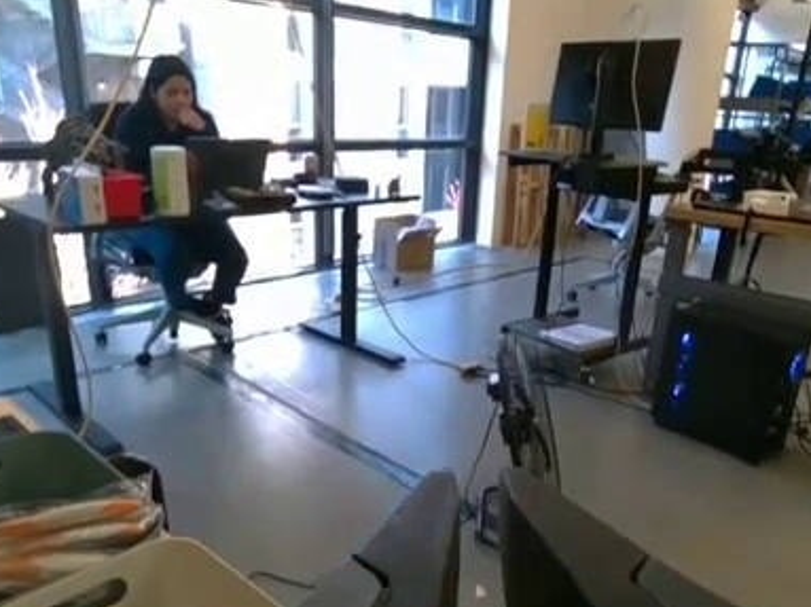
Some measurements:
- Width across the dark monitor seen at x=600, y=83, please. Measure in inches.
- 13.0 in
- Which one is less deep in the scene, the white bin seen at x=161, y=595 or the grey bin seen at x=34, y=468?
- the white bin
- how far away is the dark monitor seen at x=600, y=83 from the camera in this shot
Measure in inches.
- 112.2 in
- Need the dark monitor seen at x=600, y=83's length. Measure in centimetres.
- 49.8 cm
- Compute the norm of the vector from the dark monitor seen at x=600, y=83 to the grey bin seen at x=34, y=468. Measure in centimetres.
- 285.0 cm
